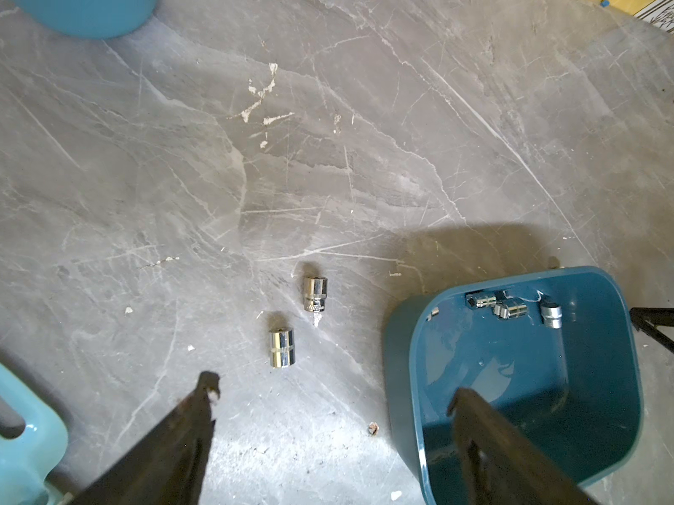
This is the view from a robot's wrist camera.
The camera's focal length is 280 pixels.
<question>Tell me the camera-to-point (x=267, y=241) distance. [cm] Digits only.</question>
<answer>23.3</answer>
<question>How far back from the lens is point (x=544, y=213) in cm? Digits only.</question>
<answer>34.4</answer>
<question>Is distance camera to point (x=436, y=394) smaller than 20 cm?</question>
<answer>No.</answer>
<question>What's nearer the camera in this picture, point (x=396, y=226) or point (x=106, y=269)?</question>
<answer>point (x=106, y=269)</answer>
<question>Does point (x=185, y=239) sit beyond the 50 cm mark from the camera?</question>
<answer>No.</answer>
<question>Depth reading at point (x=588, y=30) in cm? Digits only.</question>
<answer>41.0</answer>
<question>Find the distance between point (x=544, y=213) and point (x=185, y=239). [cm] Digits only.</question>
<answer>38.7</answer>
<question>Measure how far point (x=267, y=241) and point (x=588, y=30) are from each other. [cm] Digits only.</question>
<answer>54.1</answer>
